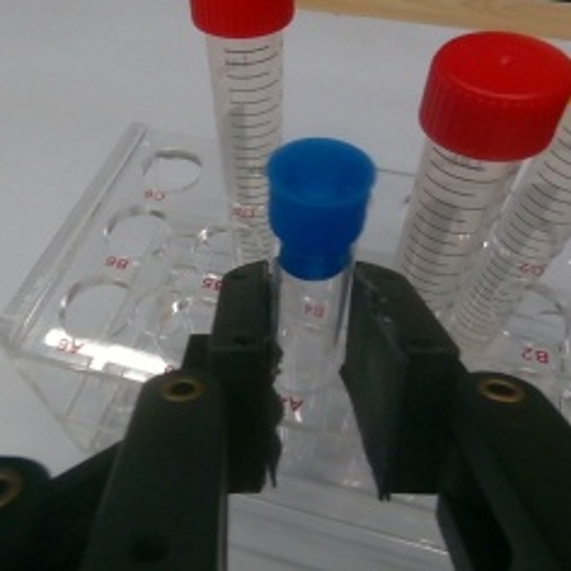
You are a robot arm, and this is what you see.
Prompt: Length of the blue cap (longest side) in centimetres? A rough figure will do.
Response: 2 centimeters

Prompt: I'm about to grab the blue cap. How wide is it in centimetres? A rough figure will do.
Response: 1 centimeter

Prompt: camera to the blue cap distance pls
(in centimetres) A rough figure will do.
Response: 7 centimeters

